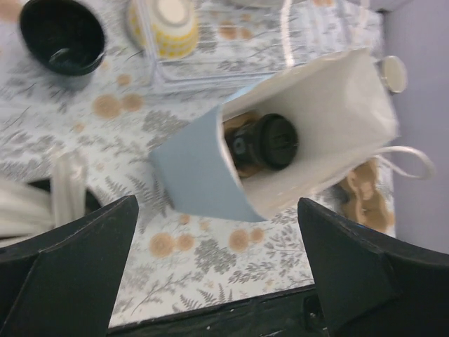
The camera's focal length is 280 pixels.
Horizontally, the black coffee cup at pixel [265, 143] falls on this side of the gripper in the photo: right
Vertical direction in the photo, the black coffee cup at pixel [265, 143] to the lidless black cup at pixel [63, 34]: up.
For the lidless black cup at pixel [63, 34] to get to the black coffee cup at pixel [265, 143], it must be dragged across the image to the right.
